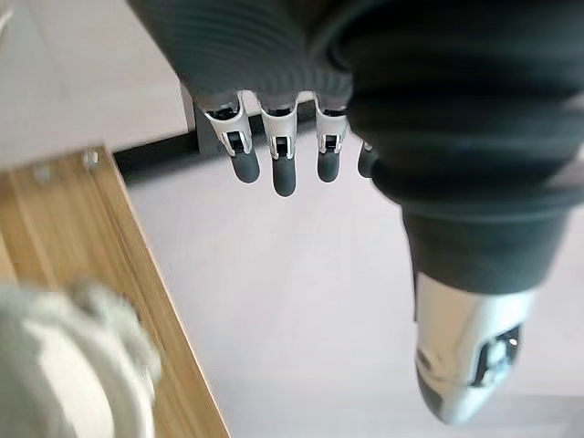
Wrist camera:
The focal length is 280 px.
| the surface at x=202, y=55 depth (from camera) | 6.2 centimetres |
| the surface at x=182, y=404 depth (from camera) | 13.2 centimetres |
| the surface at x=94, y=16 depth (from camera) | 18.4 centimetres |
